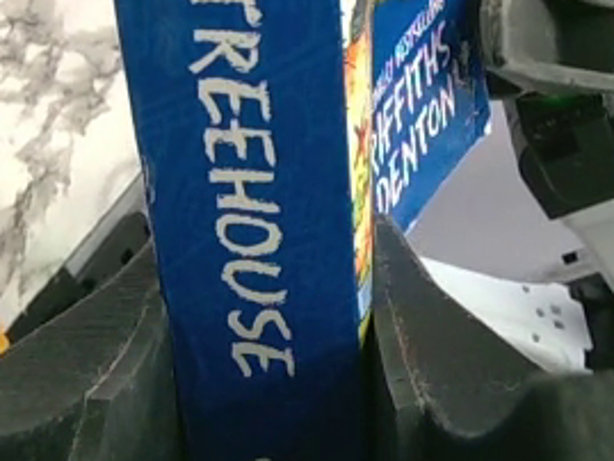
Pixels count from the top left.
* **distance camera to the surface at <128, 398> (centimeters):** 8
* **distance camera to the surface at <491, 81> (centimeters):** 24
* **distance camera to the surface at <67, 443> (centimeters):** 6
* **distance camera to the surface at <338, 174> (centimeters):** 9
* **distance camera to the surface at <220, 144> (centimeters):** 9
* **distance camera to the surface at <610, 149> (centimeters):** 36
